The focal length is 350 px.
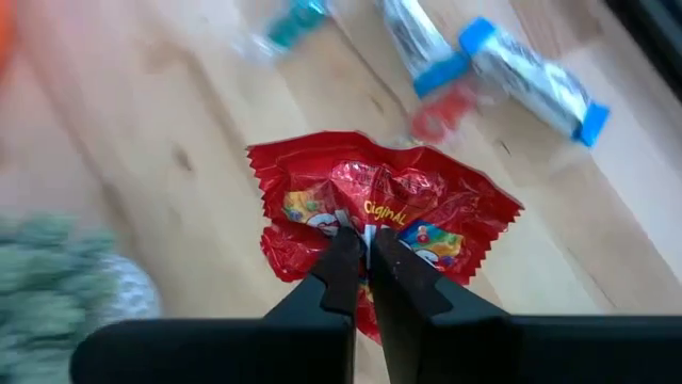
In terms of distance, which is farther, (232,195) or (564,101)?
(232,195)

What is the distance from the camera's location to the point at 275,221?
0.382ft

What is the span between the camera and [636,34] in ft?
0.632

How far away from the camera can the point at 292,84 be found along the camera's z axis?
23.5 cm

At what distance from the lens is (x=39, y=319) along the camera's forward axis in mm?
156

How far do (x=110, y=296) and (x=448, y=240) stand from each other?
0.177 m

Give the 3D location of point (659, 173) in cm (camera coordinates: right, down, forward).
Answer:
(17.9, -0.9, 19.3)

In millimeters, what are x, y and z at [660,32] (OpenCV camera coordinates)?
(171, -84, 184)

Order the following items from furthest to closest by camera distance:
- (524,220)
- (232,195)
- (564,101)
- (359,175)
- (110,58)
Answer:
(110,58) > (232,195) > (524,220) > (564,101) > (359,175)

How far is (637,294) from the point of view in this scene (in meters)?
0.195

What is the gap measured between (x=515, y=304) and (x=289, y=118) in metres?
0.184

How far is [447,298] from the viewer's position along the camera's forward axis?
0.213ft

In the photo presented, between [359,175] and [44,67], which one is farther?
[44,67]

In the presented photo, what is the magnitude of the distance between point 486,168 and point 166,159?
22.0cm

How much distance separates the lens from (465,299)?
0.211 feet

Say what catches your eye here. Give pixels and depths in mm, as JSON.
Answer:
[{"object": "blue bars", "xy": [529, 78], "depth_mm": 190}, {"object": "red packet", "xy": [409, 190], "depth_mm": 114}]

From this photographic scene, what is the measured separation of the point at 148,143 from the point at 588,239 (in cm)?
29.9

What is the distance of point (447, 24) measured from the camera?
21.5 centimetres
